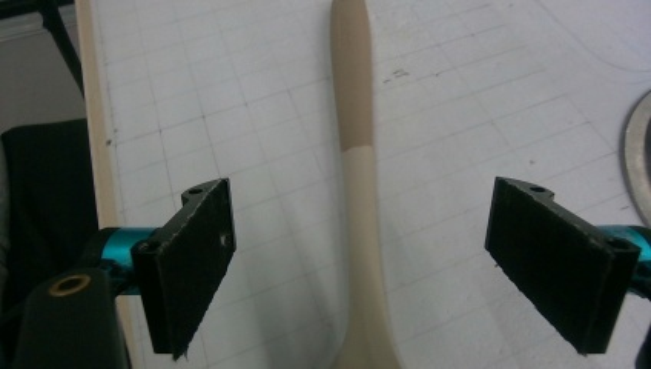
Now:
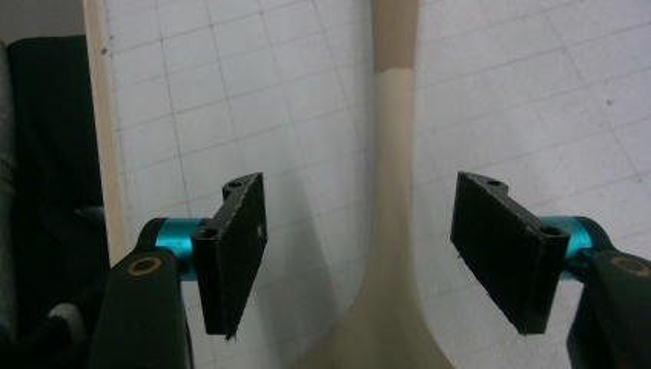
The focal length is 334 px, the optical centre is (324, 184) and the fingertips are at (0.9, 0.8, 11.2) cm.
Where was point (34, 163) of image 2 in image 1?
[26, 243]
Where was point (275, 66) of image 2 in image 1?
[260, 148]
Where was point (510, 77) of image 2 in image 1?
[454, 146]
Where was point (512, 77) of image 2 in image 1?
[455, 146]
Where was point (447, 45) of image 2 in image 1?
[401, 123]
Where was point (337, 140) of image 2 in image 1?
[316, 208]
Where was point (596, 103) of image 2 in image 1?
[522, 164]
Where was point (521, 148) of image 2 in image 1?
[468, 203]
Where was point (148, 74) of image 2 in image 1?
[149, 161]
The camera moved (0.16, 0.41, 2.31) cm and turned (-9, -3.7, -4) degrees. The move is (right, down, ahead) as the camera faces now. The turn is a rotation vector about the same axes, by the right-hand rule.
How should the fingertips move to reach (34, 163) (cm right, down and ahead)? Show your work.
Match in image 1: (26, 243)
Lens distortion: small
Corrected for the turn = (26, 243) rotated by (9, 3.7, 4) degrees = (64, 169)
Parallax in x = 64 - 34 = 30 px
Pixels from centre = 64 - 324 = -260 px
Depth = (focal length · move right - pixels from centre · move ahead) / parallax = (334 · 0.16 - (-260) · 2.31) / 30 = (53.44 - (-600.6)) / 30 = 654.04 / 30 = 21.8 cm
Right of the camera ≈ -19.1 cm
Down from the camera ≈ -1.4 cm
From the fingertips = (right, down, depth) - fingertips = (-19.1, -1.4, 21.8) - (0.9, 0.8, 11.2) = (-20.0, -2.2, 10.6) cm
Would the fingertips close on that exact spot? no
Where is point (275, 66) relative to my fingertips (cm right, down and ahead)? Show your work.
Match in image 1: (260, 148)
Lens distortion: small
Corrected for the turn = (260, 148) rotated by (9, 3.7, 4) degrees = (285, 90)
Parallax in y = 90 - 66 = 24 px
Pixels from centre = 90 - 184 = -94 px
Depth = (focal length · move down - pixels from centre · move ahead) / parallax = (334 · 0.41 - (-94) · 2.31) / 24 = (136.94 - (-217.14)) / 24 = 354.08 / 24 = 14.8 cm
Right of the camera = (x - centre x) · depth / focal length = (275 - 324) · 14.8 / 334 = -2.2 cm
Down from the camera = (y - centre y) · depth / focal length = (66 - 184) · 14.8 / 334 = -5.2 cm
From the fingertips = (right, down, depth) - fingertips = (-2.2, -5.2, 14.8) - (0.9, 0.8, 11.2) = (-3.1, -6.0, 3.6) cm
Would the fingertips close on that exact spot? no
